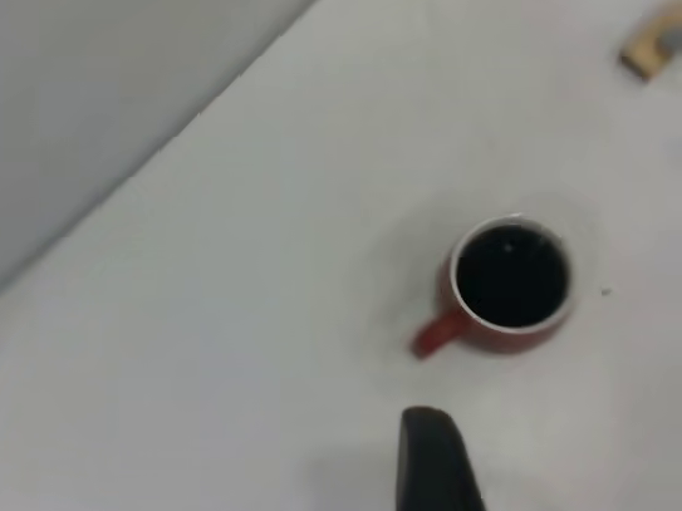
From this photo, how wide is the coffee? Roughly is fine. Don't use digits.
=> Seven centimetres.
Range to the coffee? Roughly is fine. Don't use digits.
=> Fifty-four centimetres.
